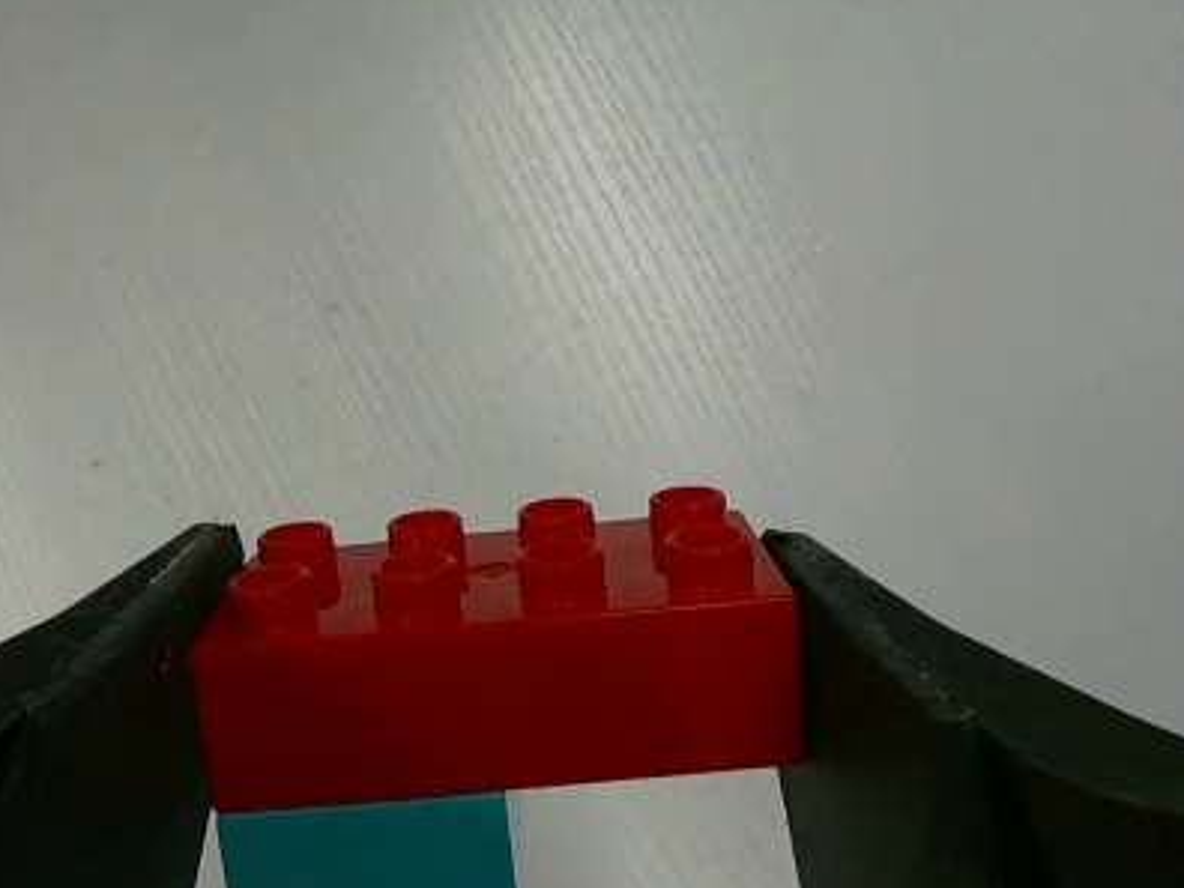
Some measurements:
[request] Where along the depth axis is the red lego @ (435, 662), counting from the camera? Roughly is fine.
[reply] 12 cm
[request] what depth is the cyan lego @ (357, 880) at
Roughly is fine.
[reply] 13 cm
